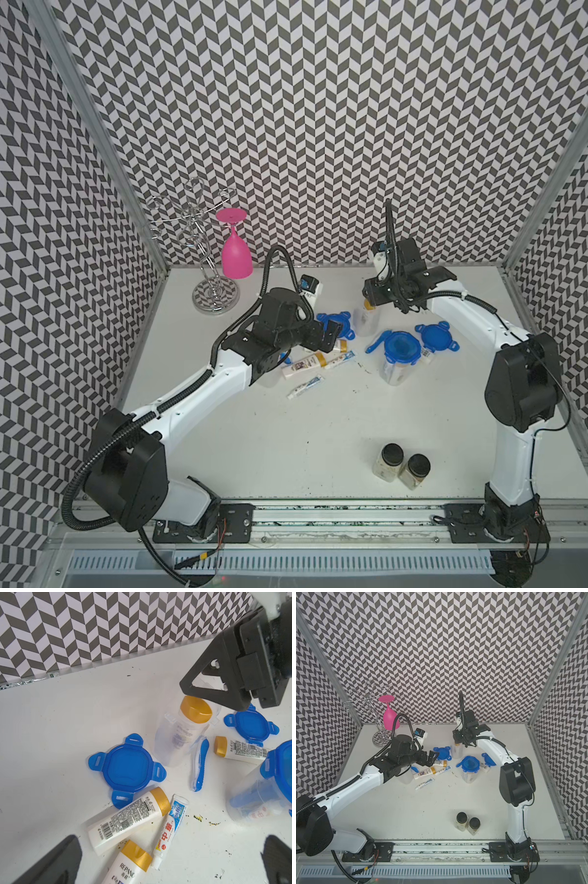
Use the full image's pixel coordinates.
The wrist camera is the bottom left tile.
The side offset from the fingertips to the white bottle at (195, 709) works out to 4.3 cm right.
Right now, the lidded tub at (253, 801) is 21.0 cm from the gripper tips.
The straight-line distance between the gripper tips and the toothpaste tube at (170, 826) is 20.6 cm.
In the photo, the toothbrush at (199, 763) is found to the right of the gripper.
